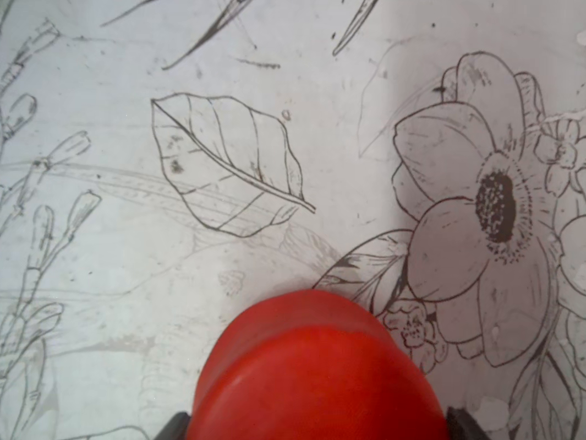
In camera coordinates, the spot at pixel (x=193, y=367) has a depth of 12.1 cm.
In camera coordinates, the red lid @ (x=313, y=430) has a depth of 8.0 cm.
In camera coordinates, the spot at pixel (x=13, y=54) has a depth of 12.2 cm.
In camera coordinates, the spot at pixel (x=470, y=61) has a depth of 12.6 cm.
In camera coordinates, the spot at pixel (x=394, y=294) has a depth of 12.3 cm.
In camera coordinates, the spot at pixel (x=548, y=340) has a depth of 12.4 cm.
